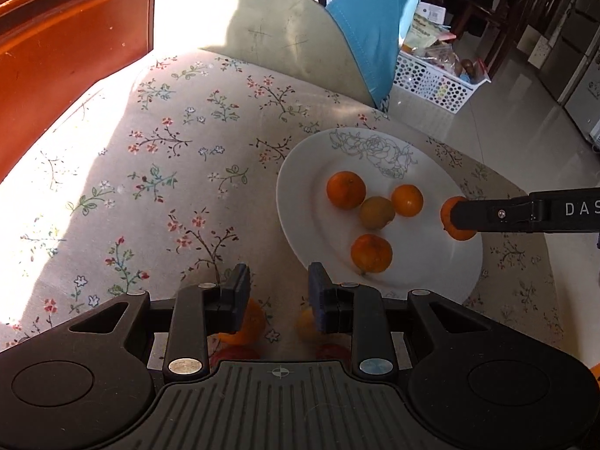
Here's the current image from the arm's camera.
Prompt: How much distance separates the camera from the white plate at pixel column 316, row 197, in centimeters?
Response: 27.0 centimeters.

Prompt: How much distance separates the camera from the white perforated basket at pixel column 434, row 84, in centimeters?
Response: 111.1 centimeters.

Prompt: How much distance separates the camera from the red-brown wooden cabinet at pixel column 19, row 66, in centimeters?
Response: 19.8 centimeters.

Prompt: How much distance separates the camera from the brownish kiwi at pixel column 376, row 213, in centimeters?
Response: 24.9 centimeters.

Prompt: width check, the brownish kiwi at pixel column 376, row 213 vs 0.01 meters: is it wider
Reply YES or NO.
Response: YES.

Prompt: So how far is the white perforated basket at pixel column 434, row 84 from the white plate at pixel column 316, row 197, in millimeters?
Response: 1095 millimeters.

